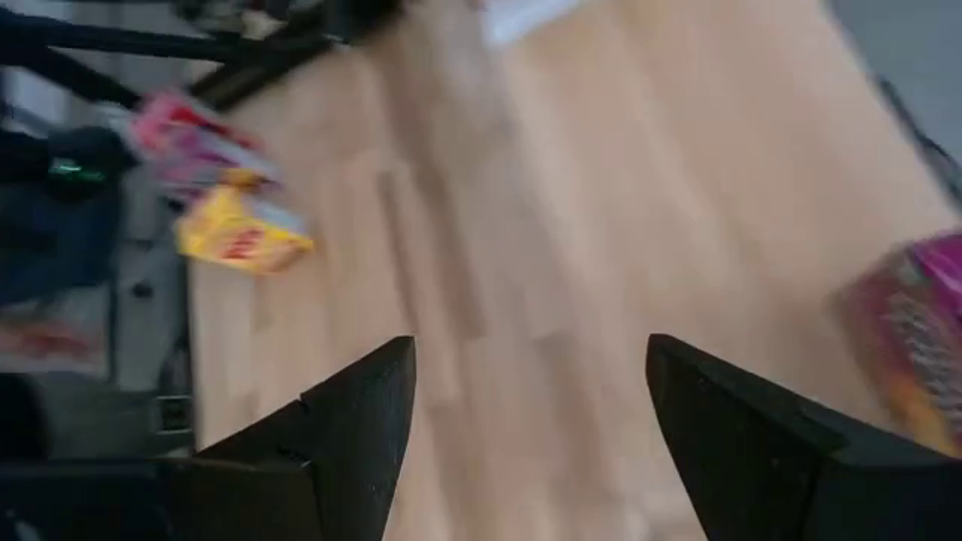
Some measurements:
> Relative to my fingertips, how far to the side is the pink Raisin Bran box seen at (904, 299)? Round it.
With respect to the gripper tips, the lateral displacement of the pink Raisin Bran box is 14 cm to the right.
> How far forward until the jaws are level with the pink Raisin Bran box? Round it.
The forward offset of the pink Raisin Bran box from the gripper's fingertips along the gripper's axis is 6 cm.
